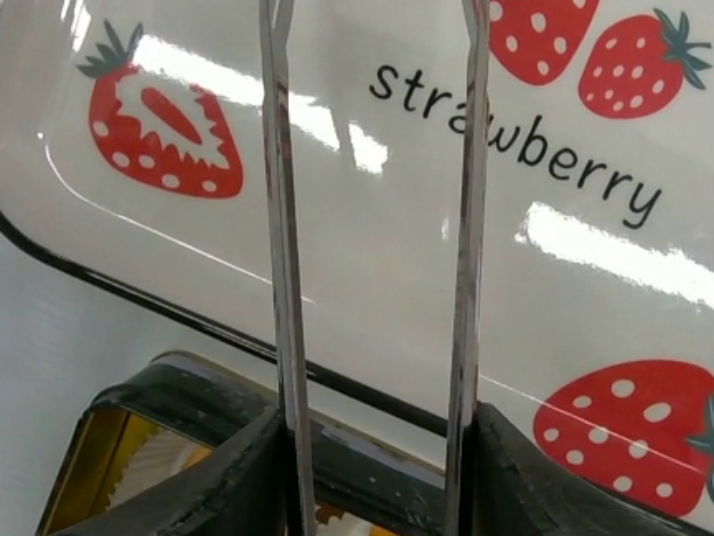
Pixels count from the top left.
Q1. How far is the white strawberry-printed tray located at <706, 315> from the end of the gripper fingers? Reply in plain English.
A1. Measured at the fingertips, my distance to the white strawberry-printed tray located at <706, 315> is 5.8 in.

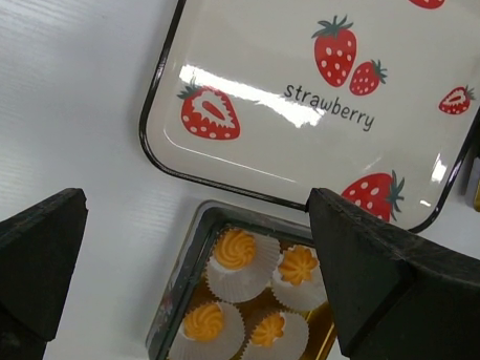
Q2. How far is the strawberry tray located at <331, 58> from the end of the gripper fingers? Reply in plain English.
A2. Measured at the fingertips, my distance to the strawberry tray located at <331, 58> is 11.2 in.

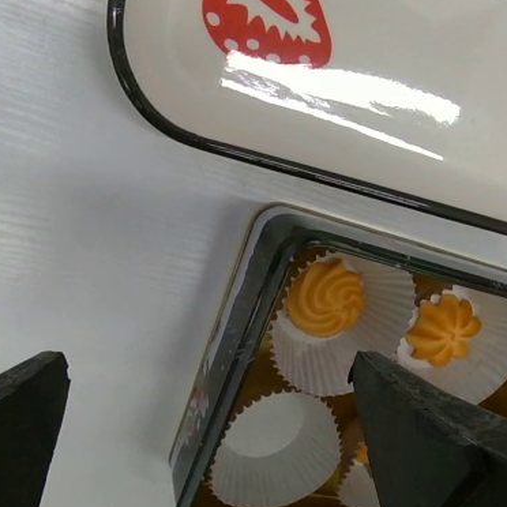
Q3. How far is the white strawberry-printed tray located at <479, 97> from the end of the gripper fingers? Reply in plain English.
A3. Measured at the fingertips, my distance to the white strawberry-printed tray located at <479, 97> is 7.7 in.

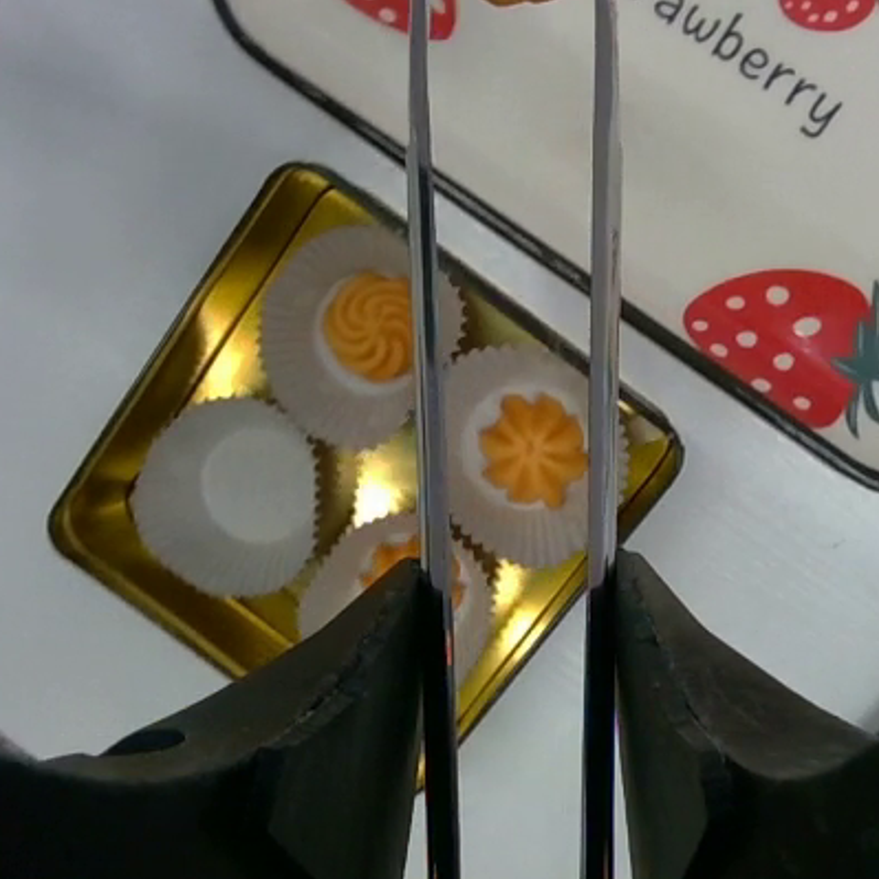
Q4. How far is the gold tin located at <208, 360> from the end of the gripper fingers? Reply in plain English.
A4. Measured at the fingertips, my distance to the gold tin located at <208, 360> is 8.5 in.

